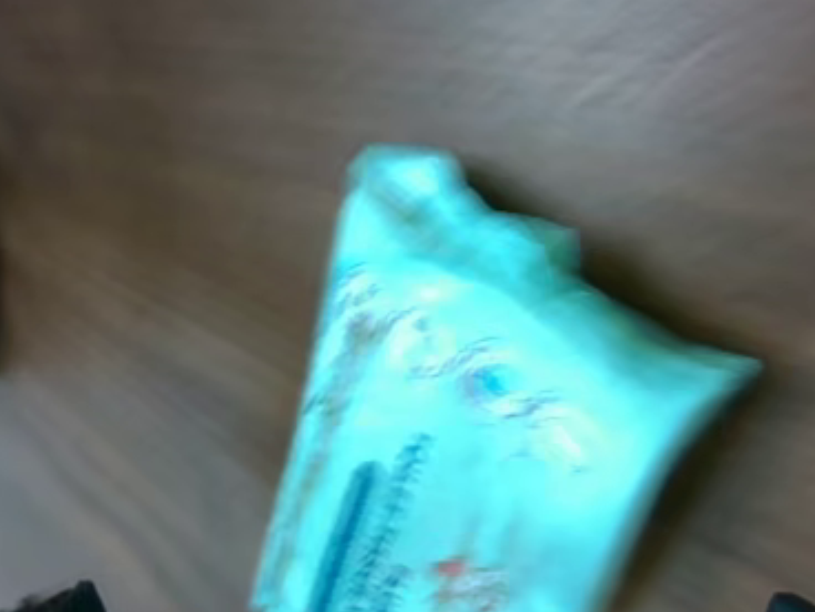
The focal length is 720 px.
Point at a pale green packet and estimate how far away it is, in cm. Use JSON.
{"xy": [510, 406], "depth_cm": 12.1}
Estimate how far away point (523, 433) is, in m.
0.121
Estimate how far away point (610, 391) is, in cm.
11.0
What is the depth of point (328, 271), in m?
0.178
